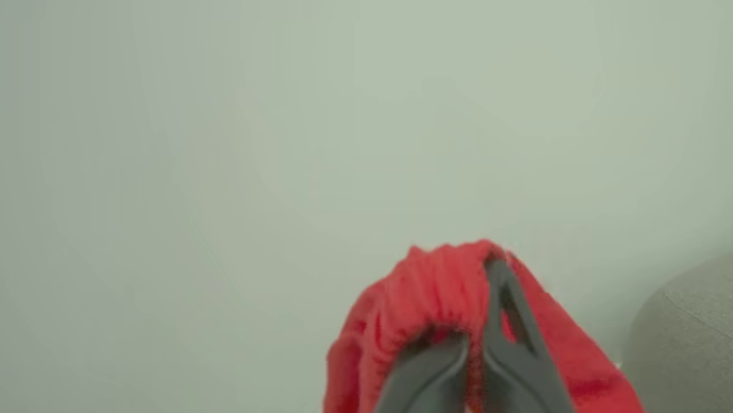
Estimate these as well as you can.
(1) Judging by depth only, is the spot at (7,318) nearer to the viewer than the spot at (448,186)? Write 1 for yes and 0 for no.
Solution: 1
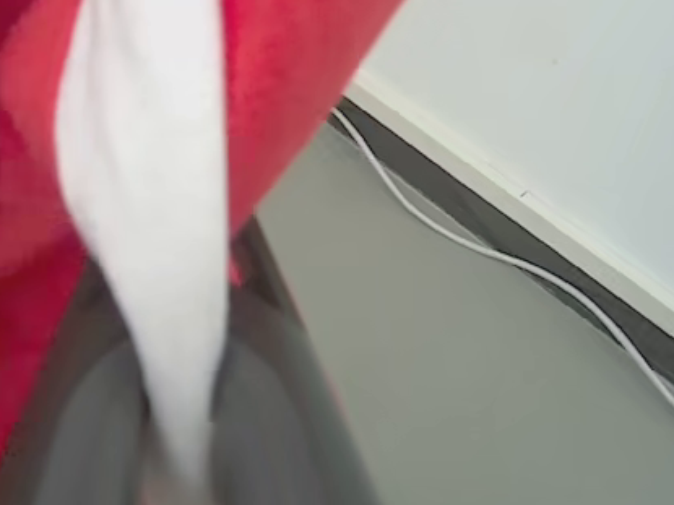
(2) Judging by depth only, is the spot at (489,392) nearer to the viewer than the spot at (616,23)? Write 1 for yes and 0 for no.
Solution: 0
